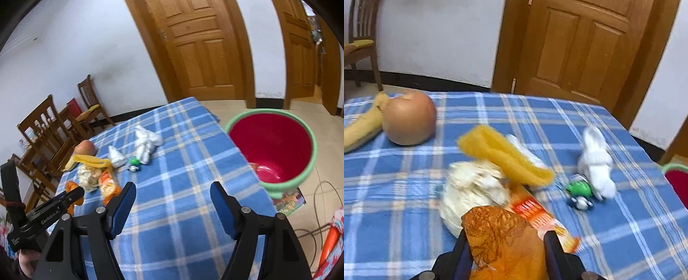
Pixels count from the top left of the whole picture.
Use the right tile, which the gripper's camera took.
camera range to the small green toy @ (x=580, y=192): 23.0 cm
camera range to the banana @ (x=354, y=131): 22.5 cm
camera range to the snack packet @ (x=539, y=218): 18.3 cm
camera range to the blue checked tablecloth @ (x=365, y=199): 18.1 cm
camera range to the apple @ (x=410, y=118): 23.1 cm
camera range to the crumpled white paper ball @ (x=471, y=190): 16.0 cm
